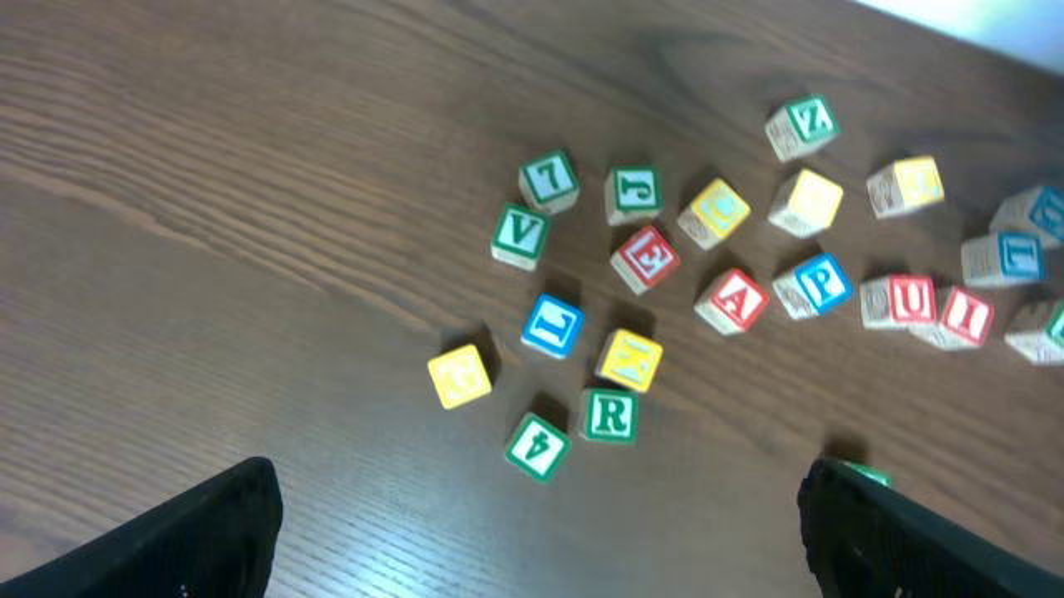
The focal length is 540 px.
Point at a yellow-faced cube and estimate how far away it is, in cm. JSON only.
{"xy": [456, 367], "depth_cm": 32.1}
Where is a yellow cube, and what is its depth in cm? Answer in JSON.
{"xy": [629, 359], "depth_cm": 32.7}
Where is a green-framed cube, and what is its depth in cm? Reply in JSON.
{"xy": [519, 241], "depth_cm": 33.5}
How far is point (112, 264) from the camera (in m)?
0.349
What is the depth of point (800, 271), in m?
0.342
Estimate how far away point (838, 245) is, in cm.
38.0
